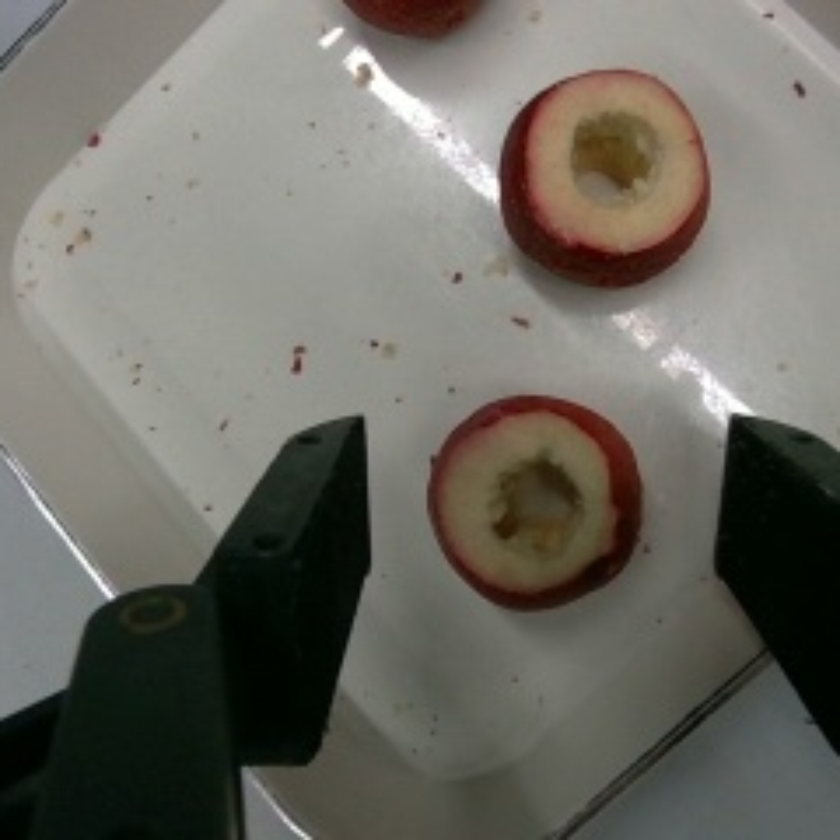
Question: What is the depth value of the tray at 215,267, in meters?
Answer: 0.135 meters.

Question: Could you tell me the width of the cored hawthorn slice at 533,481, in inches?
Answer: 1.1 inches or so.

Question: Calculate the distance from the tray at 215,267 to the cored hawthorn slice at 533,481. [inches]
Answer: 2.8 inches or so.

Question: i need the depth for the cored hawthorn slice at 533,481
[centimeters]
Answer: It's roughly 10.7 centimeters from the lens.

